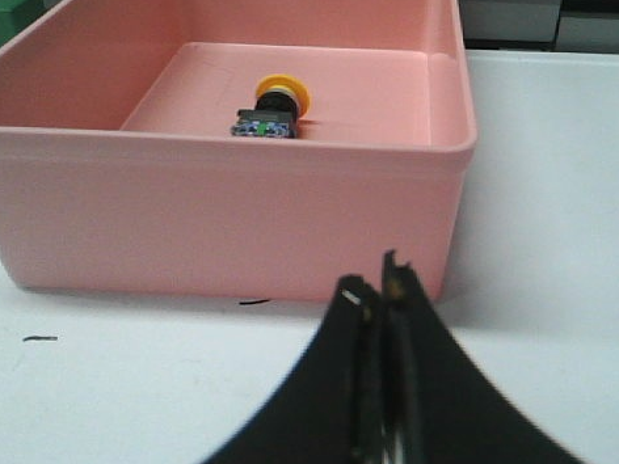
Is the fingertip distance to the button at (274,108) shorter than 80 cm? yes
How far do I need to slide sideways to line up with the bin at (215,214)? Maybe 7.2 cm left.
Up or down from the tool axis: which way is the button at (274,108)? It's down.
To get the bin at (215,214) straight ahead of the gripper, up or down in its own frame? Go down.
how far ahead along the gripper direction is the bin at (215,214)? 16.1 cm or so.
